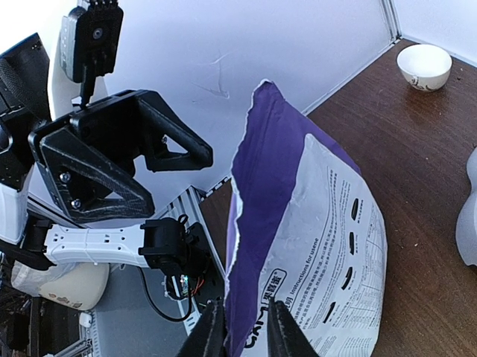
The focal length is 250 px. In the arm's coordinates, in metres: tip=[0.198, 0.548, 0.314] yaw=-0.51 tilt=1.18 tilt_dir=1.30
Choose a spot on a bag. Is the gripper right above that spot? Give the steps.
Bag: at (307, 245)
Where the gripper would land: (313, 325)
Offset right in the image ≈ 0.013 m (measured parallel to the ground, though from here the point appears left of the landing spot)
Offset up in the image ≈ 0.048 m
Image right, in the arm's axes = (cos(yaw), sin(yaw)) = (cos(-0.51), sin(-0.51)) = (0.873, -0.488)
Image up, in the arm's axes = (-sin(yaw), cos(yaw)) = (0.488, 0.873)
Move = offset right × image right + offset up × image up = 0.013 × (0.873, -0.488) + 0.048 × (0.488, 0.873) = (0.035, 0.036) m
Goal = tip + move = (0.198, 0.548) + (0.035, 0.036) = (0.233, 0.584) m
Distance to move = √(0.035² + 0.036²) = 0.050 m
Lined up (within 0.02 m)? 0.050 ≥ 0.02, so no
